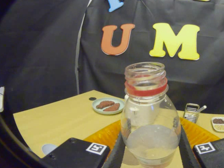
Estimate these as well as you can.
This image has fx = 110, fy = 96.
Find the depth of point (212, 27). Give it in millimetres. Approximately 409 mm
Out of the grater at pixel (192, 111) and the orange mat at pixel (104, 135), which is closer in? The orange mat
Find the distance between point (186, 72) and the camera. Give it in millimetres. Approximately 558 mm
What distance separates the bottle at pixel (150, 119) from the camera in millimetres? Approximately 85 mm
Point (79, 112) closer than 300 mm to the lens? Nope
